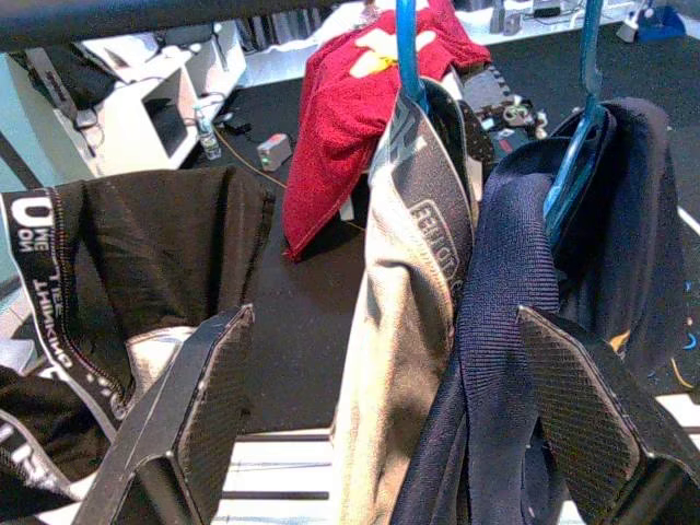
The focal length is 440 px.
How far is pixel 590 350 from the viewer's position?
0.086 m

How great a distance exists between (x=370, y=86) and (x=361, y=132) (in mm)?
125

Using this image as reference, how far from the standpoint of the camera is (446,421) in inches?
5.16

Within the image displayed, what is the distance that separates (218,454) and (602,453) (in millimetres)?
67

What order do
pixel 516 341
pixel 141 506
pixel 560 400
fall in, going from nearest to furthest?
pixel 141 506, pixel 560 400, pixel 516 341

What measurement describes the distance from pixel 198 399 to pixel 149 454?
0.036ft

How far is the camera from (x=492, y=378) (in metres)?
0.129

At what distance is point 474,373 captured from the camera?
5.10 inches

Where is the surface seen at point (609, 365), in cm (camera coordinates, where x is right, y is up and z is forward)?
(4.8, -2.0, 8.2)

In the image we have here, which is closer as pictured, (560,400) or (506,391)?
(560,400)

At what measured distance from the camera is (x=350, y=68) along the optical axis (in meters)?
1.079

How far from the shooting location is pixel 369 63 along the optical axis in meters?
1.069

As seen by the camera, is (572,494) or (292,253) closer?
(572,494)

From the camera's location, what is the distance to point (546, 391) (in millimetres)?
99

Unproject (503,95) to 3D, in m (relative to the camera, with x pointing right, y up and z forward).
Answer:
(0.347, 0.366, 1.006)

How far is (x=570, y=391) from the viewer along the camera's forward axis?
3.43 inches

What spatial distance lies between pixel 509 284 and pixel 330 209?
93.6cm

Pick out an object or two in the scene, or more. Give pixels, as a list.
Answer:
- grey garment (410, 328)
